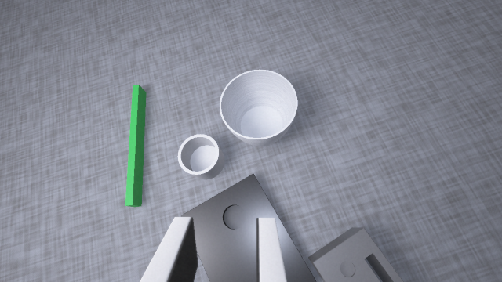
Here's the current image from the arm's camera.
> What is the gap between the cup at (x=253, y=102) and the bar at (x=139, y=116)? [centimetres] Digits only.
13.8
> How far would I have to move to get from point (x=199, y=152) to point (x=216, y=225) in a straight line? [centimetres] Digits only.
10.4
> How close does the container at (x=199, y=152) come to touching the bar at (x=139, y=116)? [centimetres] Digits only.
6.9
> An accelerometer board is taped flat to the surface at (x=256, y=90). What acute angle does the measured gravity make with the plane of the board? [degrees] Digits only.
13
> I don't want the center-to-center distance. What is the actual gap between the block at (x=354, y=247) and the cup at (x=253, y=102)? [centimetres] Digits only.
13.4
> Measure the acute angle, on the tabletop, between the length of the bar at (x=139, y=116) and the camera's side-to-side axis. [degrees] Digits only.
84
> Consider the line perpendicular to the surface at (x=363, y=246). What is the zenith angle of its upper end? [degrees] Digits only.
0
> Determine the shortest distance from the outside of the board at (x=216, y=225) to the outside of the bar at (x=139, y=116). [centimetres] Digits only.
6.6
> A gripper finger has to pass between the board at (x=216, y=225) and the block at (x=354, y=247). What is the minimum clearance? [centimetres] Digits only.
0.6
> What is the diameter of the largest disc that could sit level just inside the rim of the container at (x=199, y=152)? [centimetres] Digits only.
4.6
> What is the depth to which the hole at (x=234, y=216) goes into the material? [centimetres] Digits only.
1.0
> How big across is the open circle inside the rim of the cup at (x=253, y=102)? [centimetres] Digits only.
9.0
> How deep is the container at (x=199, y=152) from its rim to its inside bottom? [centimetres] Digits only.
3.4
